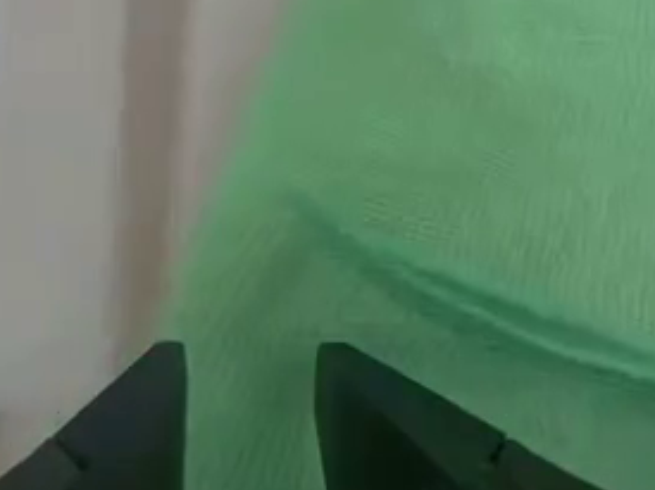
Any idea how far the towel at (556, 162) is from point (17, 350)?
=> roughly 0.108m
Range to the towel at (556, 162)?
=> Roughly 0.159m.
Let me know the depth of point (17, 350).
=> 0.135m, roughly.
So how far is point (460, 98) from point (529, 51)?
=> Estimated: 0.018m.
